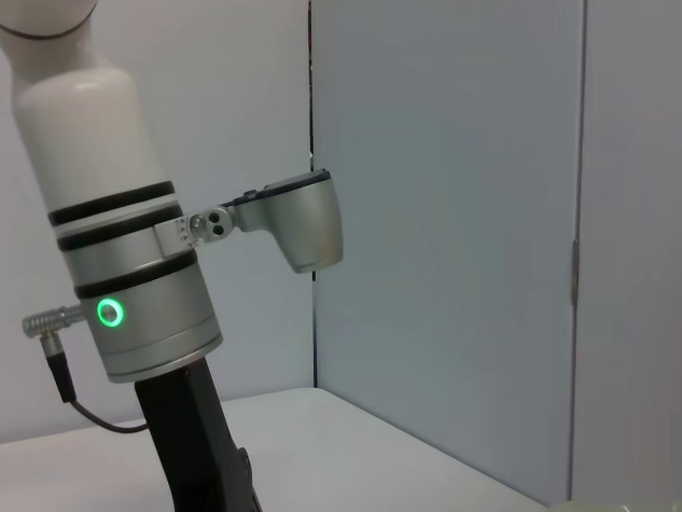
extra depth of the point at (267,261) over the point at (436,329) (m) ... 0.17
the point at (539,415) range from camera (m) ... 0.51
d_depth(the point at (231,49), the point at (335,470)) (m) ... 0.16
